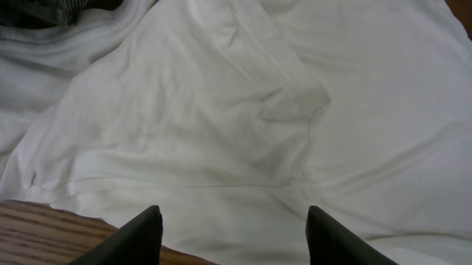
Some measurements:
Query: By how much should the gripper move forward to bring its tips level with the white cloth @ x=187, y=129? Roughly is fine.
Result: 11 cm forward.
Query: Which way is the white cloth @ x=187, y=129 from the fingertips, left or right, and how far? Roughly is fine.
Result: It's 4 cm to the left.
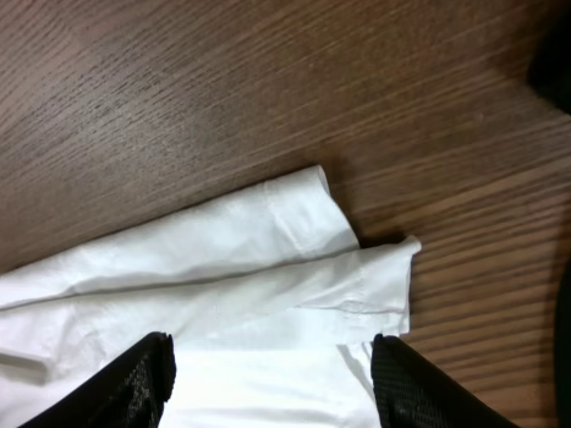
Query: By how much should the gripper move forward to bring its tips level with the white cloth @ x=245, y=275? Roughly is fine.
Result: 10 cm forward.
